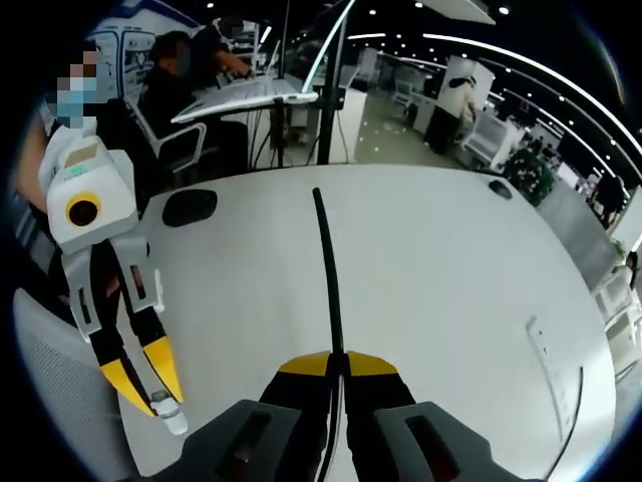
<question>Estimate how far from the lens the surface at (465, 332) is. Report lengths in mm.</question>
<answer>About 213 millimetres.</answer>
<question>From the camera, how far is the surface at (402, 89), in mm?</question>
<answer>About 3168 millimetres.</answer>
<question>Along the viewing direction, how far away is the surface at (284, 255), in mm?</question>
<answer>About 258 millimetres.</answer>
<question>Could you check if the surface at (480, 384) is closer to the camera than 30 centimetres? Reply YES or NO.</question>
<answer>YES.</answer>
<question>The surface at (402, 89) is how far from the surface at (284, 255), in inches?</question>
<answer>About 179.6 inches.</answer>
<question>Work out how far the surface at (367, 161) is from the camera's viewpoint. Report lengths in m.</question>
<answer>About 2.062 metres.</answer>
